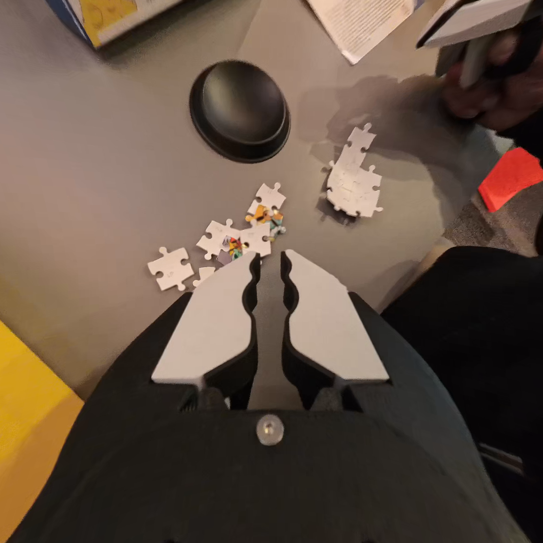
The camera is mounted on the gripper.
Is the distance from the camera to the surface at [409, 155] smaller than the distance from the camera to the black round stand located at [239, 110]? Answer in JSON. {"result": false}
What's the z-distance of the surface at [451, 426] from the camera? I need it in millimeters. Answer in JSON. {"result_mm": 53}
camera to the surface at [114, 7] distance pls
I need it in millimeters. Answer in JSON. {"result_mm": 157}
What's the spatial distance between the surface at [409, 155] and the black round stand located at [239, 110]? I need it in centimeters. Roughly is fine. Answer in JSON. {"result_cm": 19}
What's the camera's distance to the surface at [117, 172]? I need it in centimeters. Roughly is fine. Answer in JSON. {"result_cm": 18}
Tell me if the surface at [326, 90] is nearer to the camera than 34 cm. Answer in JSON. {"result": true}
